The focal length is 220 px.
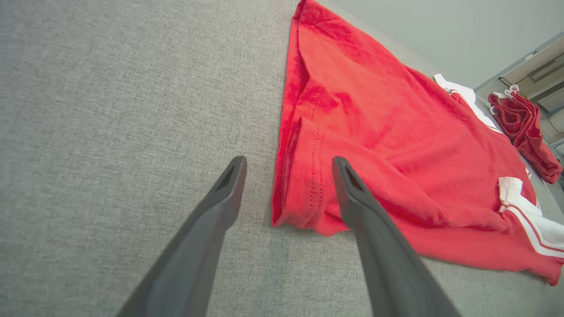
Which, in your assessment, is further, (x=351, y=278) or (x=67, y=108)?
(x=351, y=278)

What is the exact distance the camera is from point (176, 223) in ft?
0.354

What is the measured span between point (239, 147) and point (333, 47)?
157mm

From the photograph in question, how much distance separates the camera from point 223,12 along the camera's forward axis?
7.16 inches

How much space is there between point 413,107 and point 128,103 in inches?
10.45

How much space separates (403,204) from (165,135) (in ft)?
0.549

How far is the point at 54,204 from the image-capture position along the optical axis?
9.0 cm

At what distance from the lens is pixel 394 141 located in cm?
20.5

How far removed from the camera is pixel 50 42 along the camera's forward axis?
0.373ft

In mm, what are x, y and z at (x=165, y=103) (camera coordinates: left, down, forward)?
(70, -29, 127)

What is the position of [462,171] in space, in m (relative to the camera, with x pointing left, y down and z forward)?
(-0.197, 0.021, 0.229)

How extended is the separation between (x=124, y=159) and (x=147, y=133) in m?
0.018

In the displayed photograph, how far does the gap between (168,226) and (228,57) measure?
0.123m

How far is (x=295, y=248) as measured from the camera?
5.19 inches

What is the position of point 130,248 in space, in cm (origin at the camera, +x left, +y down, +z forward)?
(7.0, 4.5, 9.7)

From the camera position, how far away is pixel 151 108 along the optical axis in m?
0.123

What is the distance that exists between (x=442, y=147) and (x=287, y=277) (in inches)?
8.29

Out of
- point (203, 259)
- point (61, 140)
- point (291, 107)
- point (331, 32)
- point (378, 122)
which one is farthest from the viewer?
point (331, 32)

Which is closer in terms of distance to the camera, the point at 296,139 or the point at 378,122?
the point at 296,139

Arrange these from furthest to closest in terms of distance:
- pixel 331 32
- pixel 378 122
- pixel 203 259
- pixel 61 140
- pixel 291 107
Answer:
1. pixel 331 32
2. pixel 378 122
3. pixel 291 107
4. pixel 61 140
5. pixel 203 259

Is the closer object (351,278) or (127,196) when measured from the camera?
(127,196)

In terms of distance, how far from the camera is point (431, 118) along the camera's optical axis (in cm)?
24.8

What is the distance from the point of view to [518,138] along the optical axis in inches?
15.07
